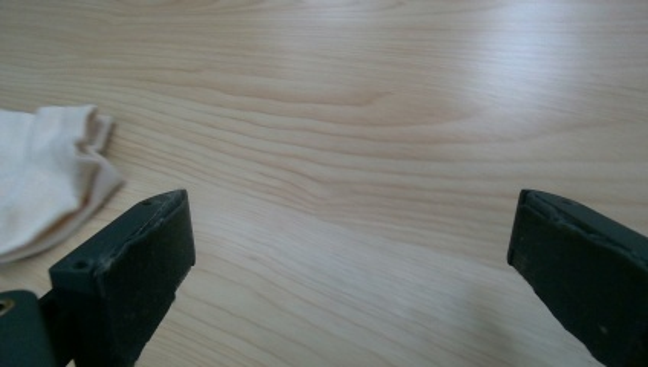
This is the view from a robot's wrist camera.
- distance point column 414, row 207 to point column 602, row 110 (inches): 3.9
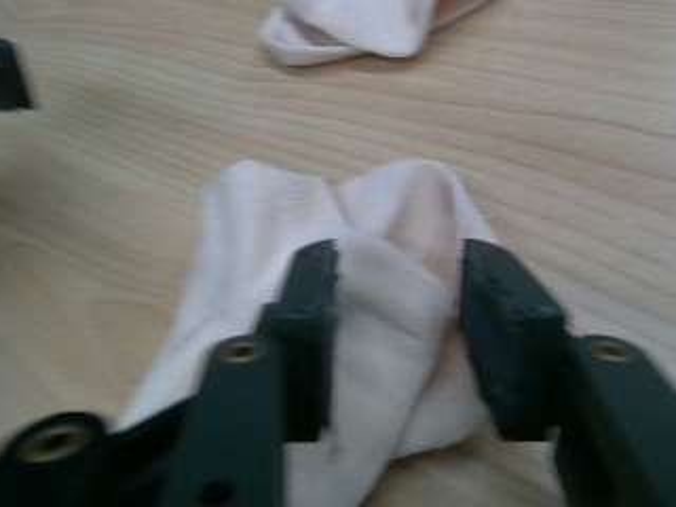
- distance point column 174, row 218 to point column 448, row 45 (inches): 4.8
